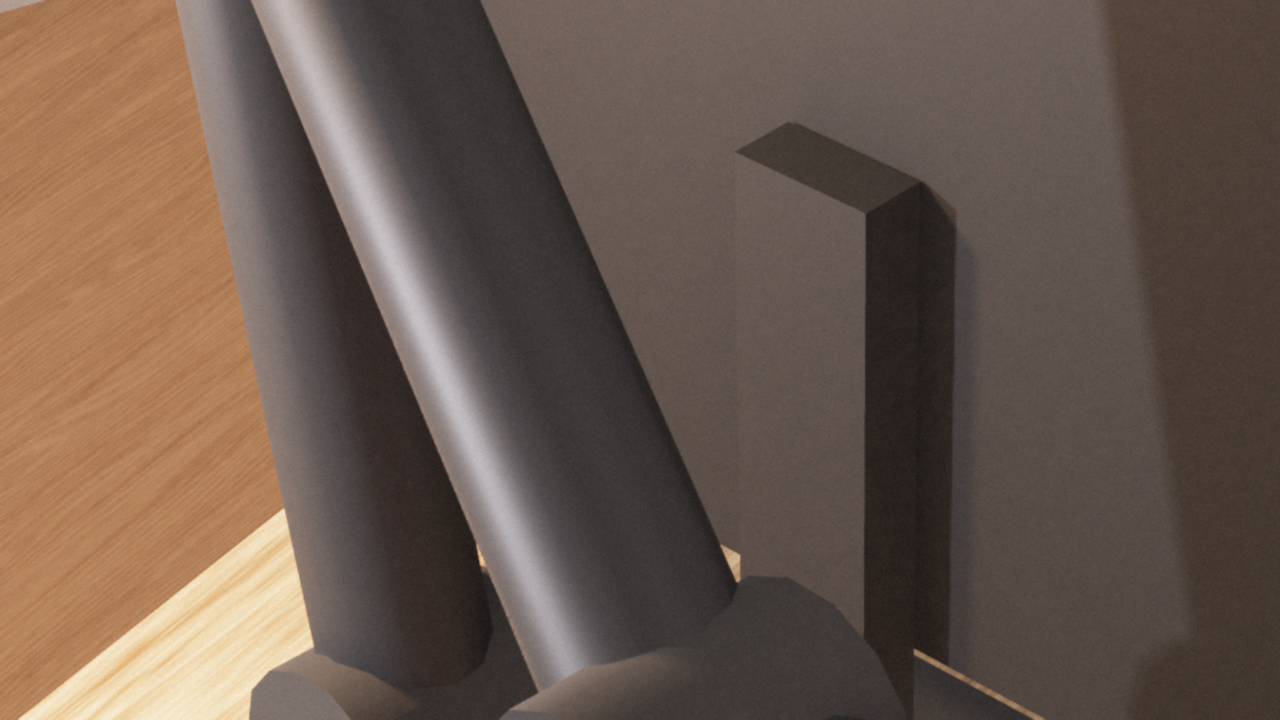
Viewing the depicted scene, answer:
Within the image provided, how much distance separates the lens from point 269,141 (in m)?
1.280

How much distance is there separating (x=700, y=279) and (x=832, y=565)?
0.107 metres

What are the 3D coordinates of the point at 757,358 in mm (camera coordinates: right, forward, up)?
(38, 1525, 0)

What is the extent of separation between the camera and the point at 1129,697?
1505mm

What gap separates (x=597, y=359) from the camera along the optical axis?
1116mm

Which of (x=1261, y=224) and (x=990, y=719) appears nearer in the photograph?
(x=1261, y=224)

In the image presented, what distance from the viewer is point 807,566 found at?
155.1 cm

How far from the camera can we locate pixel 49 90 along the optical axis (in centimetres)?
378.5

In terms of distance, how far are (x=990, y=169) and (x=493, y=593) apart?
0.207 metres

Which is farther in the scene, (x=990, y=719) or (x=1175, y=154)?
(x=990, y=719)

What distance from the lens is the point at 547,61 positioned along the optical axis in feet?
5.190

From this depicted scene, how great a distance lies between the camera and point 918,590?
1.559 metres

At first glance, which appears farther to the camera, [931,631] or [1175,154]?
[931,631]

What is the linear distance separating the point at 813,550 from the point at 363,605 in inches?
9.72

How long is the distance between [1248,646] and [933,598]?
13.5cm

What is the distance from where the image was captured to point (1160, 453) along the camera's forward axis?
4.749ft

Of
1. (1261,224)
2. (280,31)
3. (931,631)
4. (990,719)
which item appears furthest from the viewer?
(990,719)

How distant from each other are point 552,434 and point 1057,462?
1.342 feet

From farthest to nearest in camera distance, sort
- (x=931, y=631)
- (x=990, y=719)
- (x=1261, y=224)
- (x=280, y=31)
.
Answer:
(x=990, y=719) → (x=931, y=631) → (x=1261, y=224) → (x=280, y=31)

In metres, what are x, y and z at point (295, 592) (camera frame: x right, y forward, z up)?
(-0.128, 1.775, -0.087)

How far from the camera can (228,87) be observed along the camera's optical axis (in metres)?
1.277

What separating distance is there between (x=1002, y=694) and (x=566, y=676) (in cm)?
48.5

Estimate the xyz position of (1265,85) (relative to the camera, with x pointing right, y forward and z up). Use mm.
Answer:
(177, 1352, 78)
